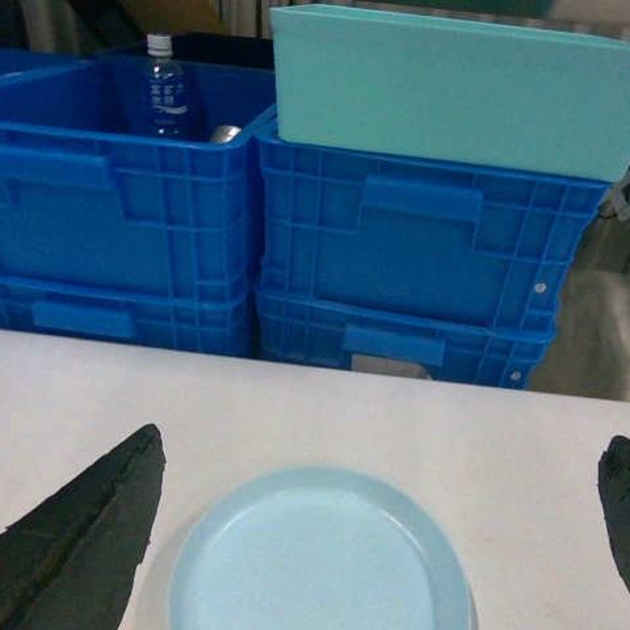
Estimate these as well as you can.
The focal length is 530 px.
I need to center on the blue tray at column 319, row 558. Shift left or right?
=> Left
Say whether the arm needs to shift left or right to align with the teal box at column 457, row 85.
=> Right
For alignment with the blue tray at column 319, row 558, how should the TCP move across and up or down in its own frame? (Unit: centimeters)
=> 2.1 centimeters to the left / 24.5 centimeters down
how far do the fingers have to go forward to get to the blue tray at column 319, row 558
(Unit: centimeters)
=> 15.3 centimeters
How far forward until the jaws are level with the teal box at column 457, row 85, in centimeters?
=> 37.9 centimeters
